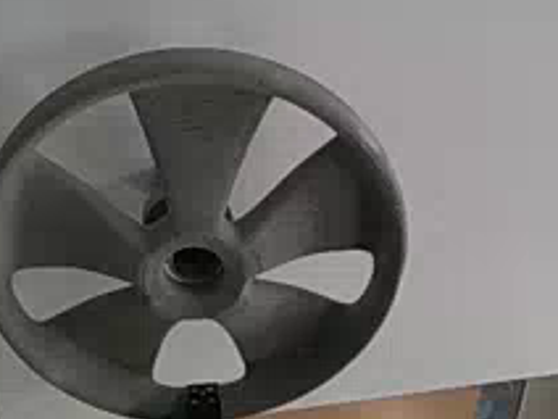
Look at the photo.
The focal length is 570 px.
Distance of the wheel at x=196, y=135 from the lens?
Roughly 325 mm
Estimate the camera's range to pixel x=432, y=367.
Roughly 670 mm
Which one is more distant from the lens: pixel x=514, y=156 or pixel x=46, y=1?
Pixel x=514, y=156
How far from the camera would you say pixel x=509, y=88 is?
Roughly 514 mm
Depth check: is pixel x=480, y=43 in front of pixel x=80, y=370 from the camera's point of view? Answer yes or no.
No
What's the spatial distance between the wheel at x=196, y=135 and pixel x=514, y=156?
Roughly 347 mm
